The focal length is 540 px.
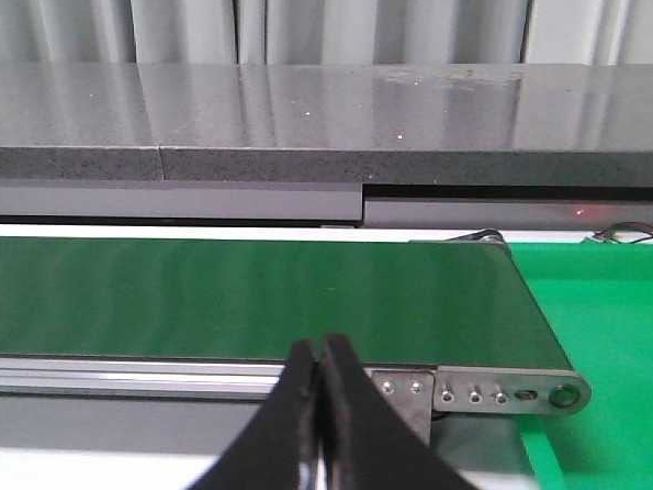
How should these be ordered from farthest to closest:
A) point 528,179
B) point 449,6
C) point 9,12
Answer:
point 9,12 > point 449,6 > point 528,179

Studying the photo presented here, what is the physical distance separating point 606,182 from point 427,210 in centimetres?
18.5

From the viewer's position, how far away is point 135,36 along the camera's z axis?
1.147 m

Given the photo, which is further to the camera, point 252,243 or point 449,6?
point 449,6

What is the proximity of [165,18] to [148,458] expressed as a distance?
1.044 meters

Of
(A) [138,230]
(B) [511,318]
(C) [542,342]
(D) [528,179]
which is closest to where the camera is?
(C) [542,342]

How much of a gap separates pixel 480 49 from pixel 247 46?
49.1 centimetres

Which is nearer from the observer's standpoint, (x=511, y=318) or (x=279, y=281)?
(x=511, y=318)

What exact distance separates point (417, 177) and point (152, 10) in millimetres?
831

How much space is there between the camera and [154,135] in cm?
62.4

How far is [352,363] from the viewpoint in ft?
0.330

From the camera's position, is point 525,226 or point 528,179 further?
point 525,226

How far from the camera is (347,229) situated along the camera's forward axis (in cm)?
62.7

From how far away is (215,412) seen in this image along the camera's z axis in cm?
36.9

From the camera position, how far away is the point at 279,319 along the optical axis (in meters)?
0.341

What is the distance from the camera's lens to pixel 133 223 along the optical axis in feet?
2.081

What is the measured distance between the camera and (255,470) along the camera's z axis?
6.9cm

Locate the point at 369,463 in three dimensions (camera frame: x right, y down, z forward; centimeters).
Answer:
(0.5, 2.8, 7.0)

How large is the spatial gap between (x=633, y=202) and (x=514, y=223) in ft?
0.414

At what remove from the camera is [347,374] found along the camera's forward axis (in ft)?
0.313

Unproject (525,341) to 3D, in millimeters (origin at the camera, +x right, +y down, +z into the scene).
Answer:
(115, 56, 320)

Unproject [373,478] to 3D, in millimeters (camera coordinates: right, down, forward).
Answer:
(6, 28, 67)

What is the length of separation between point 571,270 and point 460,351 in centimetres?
25.0
